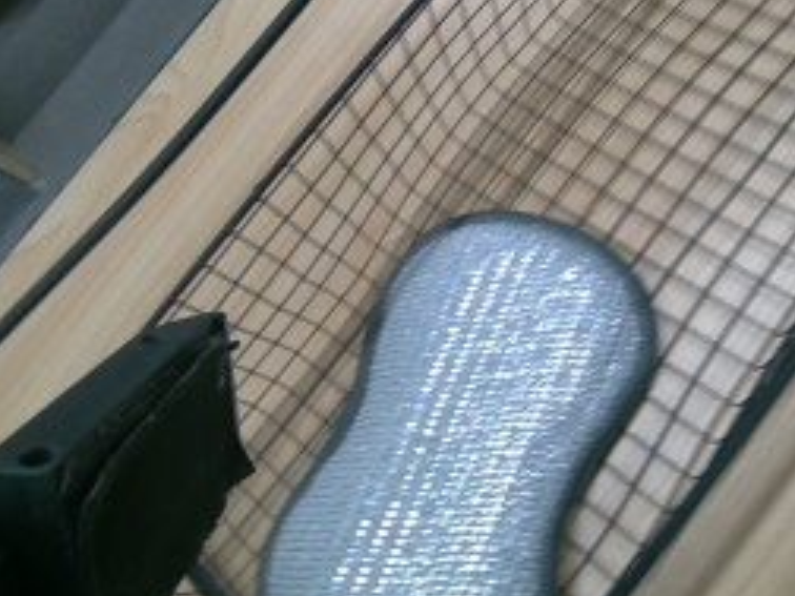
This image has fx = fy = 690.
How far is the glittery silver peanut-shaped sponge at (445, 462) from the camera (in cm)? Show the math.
Real size ≈ 8.2 cm
Edges: (342, 421), (567, 511)
Size in the image = √((567 − 342)² + (511 − 421)²) = 242 px
Distance = focal length × real size ÷ size in the image = 690 × 8.2 ÷ 242 = 23.4 cm
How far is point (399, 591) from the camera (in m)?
0.214
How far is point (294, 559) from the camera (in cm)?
22.7
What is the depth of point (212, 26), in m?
0.351
